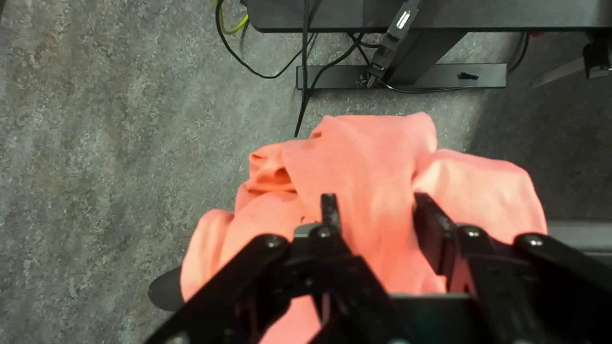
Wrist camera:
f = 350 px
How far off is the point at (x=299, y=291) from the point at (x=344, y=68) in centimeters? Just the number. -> 100.6
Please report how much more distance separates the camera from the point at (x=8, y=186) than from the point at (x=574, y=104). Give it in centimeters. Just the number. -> 20.3
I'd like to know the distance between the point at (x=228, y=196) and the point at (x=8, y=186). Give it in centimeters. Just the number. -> 81.9
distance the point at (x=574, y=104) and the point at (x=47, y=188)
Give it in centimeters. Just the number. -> 177.7
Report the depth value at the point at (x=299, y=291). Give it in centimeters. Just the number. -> 12.2
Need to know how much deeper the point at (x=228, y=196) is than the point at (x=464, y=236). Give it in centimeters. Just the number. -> 107.1
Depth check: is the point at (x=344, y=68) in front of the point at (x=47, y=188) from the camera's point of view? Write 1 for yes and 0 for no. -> 1
